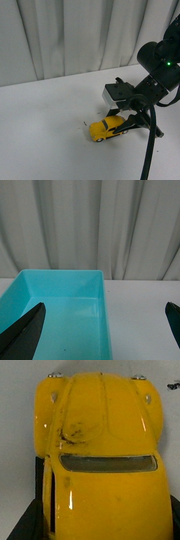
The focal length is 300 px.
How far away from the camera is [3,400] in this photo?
0.384 feet

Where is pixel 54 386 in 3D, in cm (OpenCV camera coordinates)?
(-1.2, -2.2, 10.2)

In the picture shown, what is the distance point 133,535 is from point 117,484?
0.014 metres

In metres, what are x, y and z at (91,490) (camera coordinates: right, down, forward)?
(0.000, 0.011, 0.083)

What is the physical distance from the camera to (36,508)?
0.286 ft

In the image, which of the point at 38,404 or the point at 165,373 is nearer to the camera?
the point at 38,404

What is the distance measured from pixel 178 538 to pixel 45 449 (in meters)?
0.047

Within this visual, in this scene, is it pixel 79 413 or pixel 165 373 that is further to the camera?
pixel 165 373

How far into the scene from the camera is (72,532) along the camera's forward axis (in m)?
0.080

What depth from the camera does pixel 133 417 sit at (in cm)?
9.8

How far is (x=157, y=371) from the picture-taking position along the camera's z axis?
132 mm

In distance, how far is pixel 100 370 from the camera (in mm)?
127

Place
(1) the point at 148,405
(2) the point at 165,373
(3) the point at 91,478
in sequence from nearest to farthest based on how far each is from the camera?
(3) the point at 91,478 → (1) the point at 148,405 → (2) the point at 165,373

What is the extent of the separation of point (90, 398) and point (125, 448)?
0.065ft

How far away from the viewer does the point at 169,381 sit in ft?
0.436

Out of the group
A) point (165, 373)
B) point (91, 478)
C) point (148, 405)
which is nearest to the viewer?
point (91, 478)

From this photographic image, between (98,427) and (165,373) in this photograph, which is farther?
(165,373)

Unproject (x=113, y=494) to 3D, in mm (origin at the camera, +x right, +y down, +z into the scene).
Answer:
(6, 12, 83)

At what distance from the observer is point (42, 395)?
0.101 meters

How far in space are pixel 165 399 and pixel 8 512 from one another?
80 mm

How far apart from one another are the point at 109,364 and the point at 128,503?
67 millimetres

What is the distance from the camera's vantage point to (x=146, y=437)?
0.315ft

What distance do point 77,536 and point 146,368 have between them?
8.2cm
